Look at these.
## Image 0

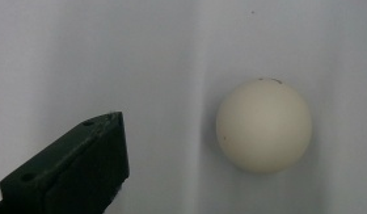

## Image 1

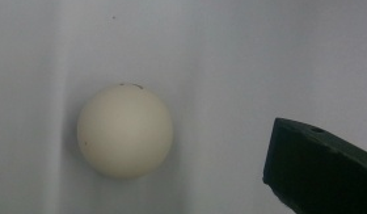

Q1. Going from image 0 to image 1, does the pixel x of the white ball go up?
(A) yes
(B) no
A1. (B)

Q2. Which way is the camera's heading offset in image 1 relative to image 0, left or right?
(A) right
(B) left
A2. (A)

